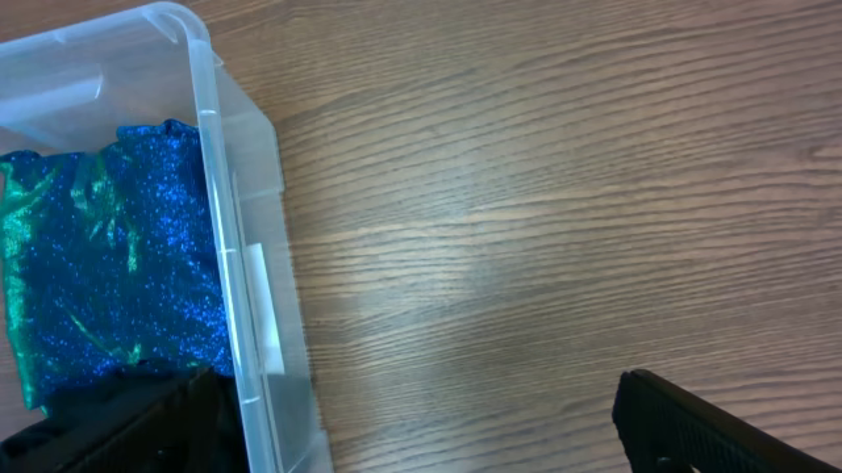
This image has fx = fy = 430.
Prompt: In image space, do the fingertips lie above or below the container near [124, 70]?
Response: In the picture, the fingertips are below the container near [124, 70].

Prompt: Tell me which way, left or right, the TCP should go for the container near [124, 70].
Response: The container? left.

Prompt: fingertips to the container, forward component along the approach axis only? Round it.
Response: 24 cm more.

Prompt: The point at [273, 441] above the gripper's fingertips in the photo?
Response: No.

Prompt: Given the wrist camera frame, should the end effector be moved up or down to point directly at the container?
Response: Go up to aim at the container.

